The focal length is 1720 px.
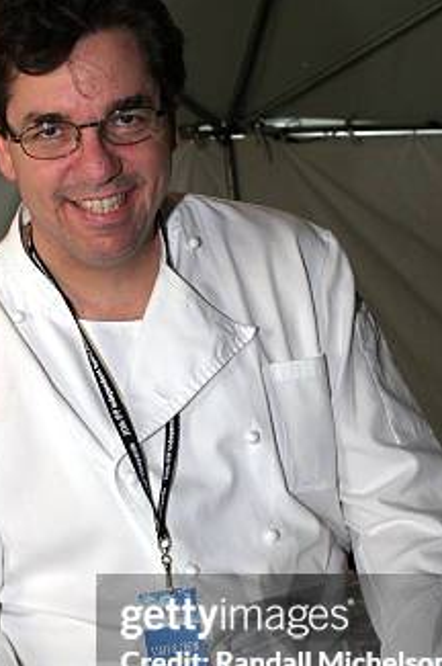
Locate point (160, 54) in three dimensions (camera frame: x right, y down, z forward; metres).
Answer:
(-0.06, -0.25, 1.59)

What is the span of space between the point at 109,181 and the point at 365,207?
4.65 metres

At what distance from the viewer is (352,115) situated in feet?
19.6

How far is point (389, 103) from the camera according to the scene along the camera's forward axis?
5842 millimetres

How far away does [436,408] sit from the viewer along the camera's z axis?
6301 millimetres

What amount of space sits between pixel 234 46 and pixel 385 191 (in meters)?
1.03

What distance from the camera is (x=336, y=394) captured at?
1707 millimetres

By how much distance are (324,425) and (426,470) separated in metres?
0.11

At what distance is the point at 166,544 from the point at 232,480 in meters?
0.10

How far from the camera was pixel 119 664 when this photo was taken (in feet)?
5.24

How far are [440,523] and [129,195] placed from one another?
17.2 inches

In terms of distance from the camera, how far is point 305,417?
1.68m

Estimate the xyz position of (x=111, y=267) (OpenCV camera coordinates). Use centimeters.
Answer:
(-10, -6, 164)

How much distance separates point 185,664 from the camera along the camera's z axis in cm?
160

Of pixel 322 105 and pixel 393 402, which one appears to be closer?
pixel 393 402

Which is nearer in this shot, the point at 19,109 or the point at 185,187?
the point at 19,109

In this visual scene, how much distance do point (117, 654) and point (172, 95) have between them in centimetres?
53

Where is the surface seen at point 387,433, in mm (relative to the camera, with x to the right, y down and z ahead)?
(165, 99, 1697)

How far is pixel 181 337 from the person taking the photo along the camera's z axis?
166cm

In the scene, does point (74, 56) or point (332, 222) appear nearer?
point (74, 56)

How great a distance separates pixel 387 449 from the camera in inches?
66.3
